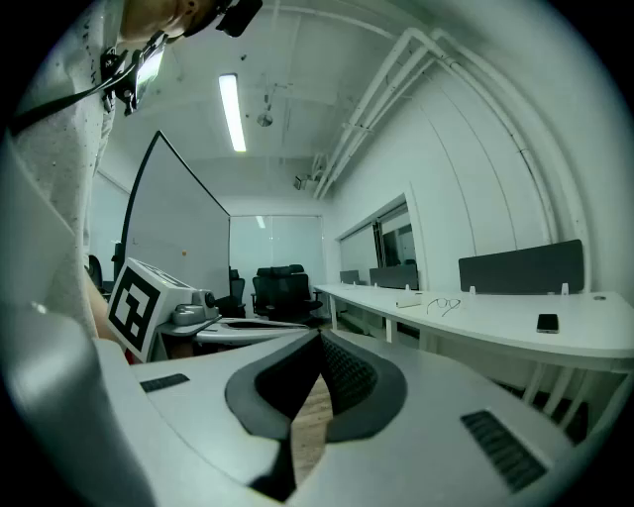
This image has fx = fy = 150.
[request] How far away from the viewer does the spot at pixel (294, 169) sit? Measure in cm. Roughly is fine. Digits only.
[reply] 345
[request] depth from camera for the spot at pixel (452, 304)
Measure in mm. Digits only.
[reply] 679
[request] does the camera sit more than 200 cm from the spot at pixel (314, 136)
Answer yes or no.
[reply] Yes
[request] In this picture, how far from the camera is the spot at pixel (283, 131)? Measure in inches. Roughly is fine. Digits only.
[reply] 92
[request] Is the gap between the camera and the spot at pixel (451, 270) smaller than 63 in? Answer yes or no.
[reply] Yes
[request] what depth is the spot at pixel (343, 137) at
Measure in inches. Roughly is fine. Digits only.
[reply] 69
